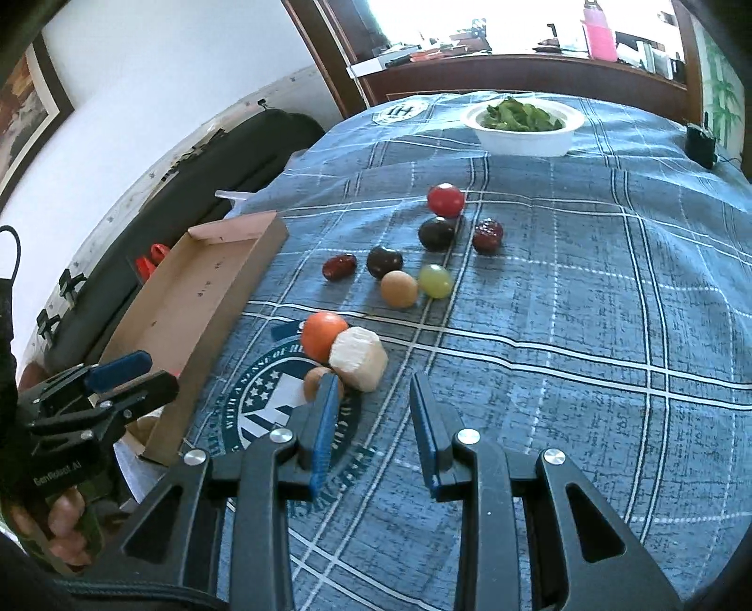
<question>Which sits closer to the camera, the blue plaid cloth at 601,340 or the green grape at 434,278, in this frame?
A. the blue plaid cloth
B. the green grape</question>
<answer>A</answer>
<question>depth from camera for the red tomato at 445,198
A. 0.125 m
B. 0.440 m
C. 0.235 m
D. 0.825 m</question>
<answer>C</answer>
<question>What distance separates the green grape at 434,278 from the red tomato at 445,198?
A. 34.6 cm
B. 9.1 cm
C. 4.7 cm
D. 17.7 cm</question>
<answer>B</answer>
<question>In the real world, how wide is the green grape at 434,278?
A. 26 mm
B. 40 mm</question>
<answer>A</answer>
